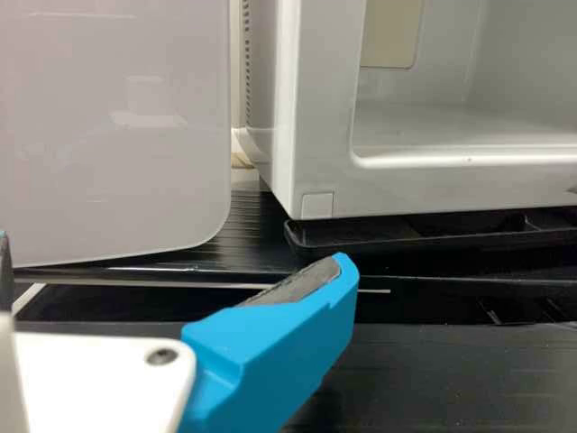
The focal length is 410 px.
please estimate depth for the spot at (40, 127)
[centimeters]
21.1 cm
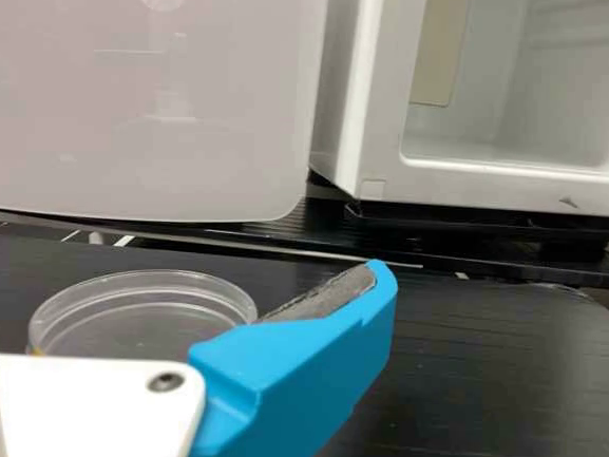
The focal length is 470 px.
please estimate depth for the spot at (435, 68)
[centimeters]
65.1 cm
